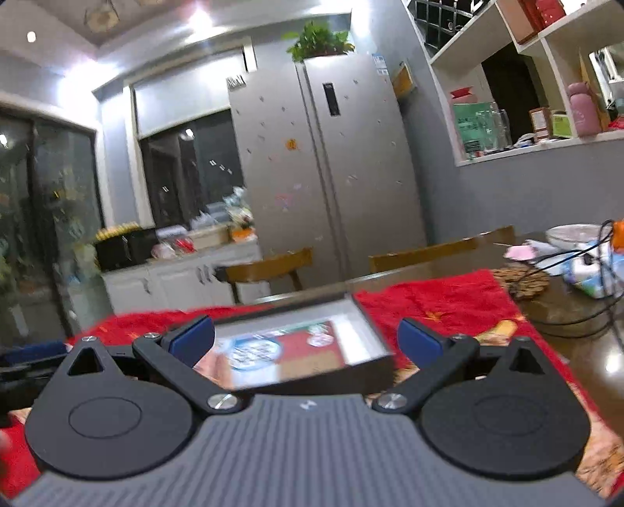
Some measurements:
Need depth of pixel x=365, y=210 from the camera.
I'd say 5.0 ft.
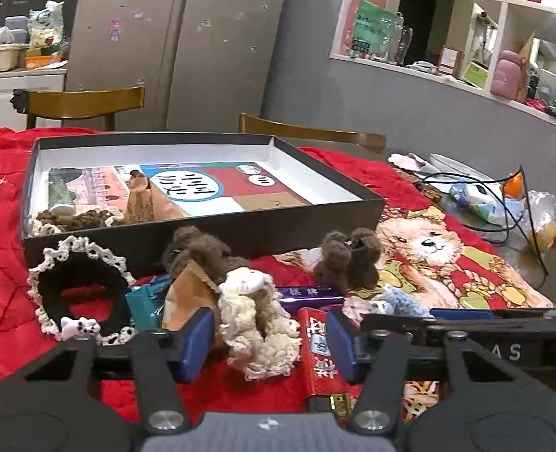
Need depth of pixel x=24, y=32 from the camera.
I'd say 4.4 ft.
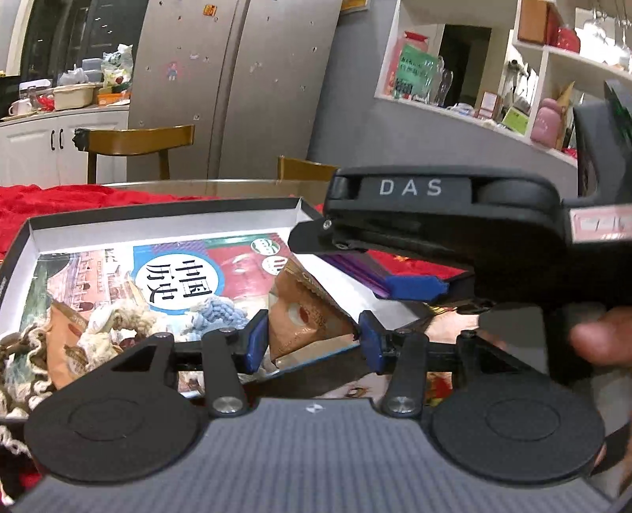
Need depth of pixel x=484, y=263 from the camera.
I'd say 0.3 ft.
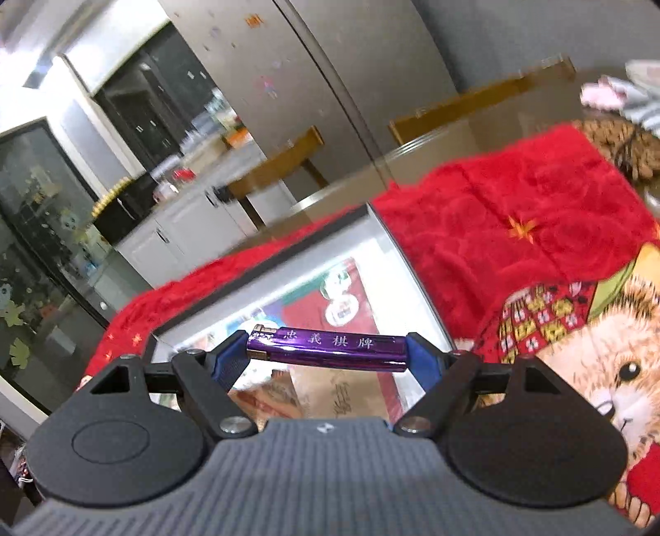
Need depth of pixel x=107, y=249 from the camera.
I'd say 6.4 ft.
